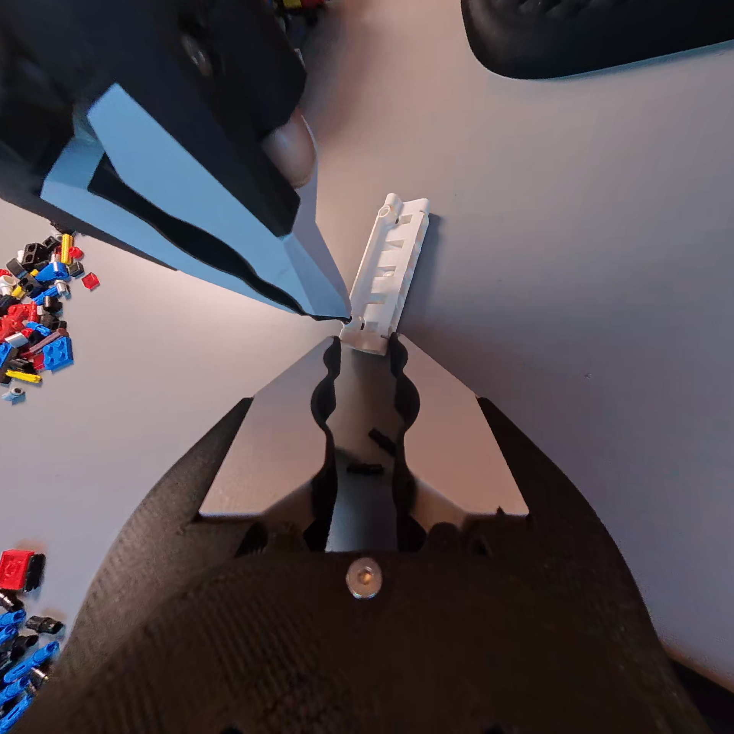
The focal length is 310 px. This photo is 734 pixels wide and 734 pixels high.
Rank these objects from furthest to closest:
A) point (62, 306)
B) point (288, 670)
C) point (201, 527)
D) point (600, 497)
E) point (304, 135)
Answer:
point (62, 306) > point (600, 497) > point (304, 135) > point (201, 527) > point (288, 670)

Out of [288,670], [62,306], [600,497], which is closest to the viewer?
[288,670]

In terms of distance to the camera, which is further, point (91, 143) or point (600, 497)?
point (600, 497)

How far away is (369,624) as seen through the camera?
0.148ft

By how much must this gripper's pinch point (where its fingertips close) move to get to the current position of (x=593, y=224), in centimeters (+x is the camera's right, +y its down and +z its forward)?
(11.4, -5.7, 0.3)

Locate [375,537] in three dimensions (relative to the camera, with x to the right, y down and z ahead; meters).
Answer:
(0.004, 0.076, 0.137)

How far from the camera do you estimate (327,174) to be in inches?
7.60

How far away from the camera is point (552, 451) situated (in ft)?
0.437

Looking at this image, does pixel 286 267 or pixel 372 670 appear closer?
pixel 372 670

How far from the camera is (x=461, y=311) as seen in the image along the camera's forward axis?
156 mm

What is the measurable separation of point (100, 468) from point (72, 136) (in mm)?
160

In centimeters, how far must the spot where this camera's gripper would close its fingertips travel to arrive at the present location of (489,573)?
11.5

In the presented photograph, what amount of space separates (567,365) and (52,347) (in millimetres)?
292

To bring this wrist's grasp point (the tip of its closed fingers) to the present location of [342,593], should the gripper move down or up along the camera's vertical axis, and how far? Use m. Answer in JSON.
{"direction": "down", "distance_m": 0.050}

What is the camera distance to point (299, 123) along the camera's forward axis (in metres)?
0.080

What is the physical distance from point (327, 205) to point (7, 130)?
138 mm

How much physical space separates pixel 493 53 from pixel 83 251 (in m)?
0.293

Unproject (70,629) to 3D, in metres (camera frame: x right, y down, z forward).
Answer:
(-0.144, 0.127, 0.149)

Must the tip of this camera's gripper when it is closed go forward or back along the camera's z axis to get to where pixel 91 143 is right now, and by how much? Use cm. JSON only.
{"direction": "back", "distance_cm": 7.0}

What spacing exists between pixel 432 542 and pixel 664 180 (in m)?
0.210

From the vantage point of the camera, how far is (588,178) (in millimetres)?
162

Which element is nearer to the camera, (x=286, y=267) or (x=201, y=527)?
(x=201, y=527)

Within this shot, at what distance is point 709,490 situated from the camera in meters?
0.120

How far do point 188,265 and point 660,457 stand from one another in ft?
0.650

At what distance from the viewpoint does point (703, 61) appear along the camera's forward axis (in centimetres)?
16.7

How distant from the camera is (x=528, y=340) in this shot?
0.482ft

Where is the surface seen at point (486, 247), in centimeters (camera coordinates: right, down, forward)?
(6.3, -6.3, 16.3)
